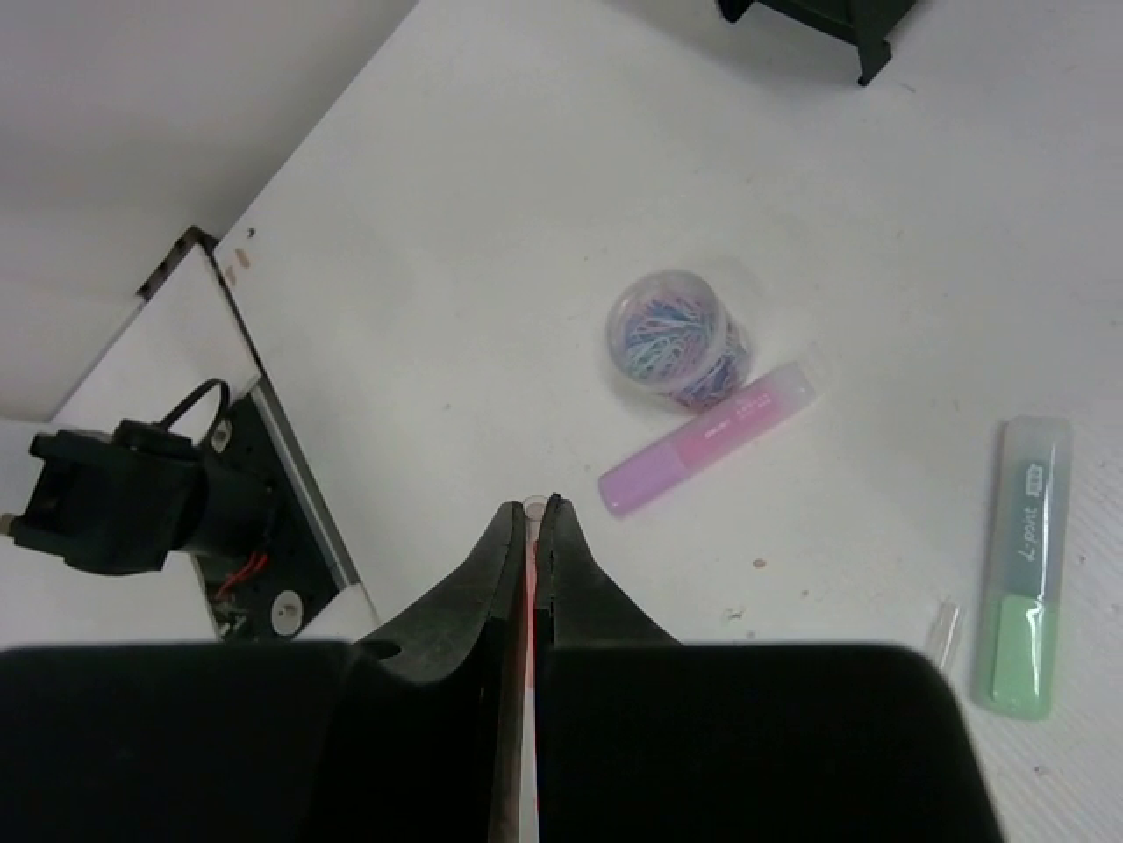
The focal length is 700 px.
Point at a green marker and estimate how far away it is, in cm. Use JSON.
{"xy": [1015, 654], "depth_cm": 25.6}
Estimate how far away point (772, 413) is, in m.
0.333
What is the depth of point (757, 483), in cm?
33.6
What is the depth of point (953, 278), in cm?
31.5
